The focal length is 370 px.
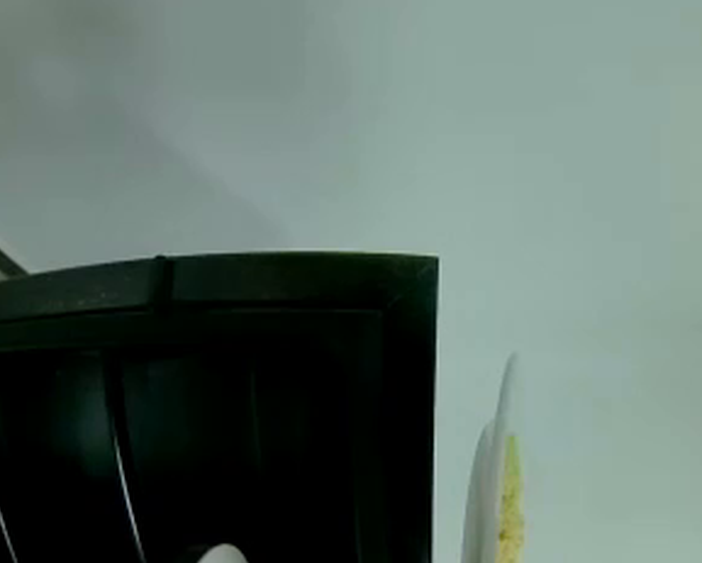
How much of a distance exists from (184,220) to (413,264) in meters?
0.659

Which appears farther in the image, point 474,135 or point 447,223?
point 447,223

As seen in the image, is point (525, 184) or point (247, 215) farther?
point (247, 215)

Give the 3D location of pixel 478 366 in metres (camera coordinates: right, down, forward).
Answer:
(0.315, 0.207, 0.871)

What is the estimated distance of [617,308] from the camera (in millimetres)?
793

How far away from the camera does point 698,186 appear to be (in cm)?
45.9

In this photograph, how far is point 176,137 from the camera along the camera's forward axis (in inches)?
22.11

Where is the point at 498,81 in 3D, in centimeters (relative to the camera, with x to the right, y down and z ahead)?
(16.8, -26.7, 44.9)

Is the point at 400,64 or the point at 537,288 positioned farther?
the point at 537,288

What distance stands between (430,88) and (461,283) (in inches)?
17.88

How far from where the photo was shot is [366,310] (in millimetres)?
146

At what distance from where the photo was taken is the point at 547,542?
2.085ft

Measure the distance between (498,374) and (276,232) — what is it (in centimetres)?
60.2

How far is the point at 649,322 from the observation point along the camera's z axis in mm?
827

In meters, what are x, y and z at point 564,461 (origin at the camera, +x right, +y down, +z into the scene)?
(0.512, 0.433, 0.722)

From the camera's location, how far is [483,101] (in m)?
0.475

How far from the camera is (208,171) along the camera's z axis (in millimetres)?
613

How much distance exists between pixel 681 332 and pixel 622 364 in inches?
9.92

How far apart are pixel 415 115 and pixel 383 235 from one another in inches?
9.94

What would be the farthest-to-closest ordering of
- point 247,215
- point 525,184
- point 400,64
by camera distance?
point 247,215 > point 525,184 > point 400,64

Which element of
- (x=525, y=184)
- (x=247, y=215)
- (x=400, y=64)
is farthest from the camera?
(x=247, y=215)

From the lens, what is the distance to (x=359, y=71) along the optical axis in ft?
1.565

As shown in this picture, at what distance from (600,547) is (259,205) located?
107.2cm
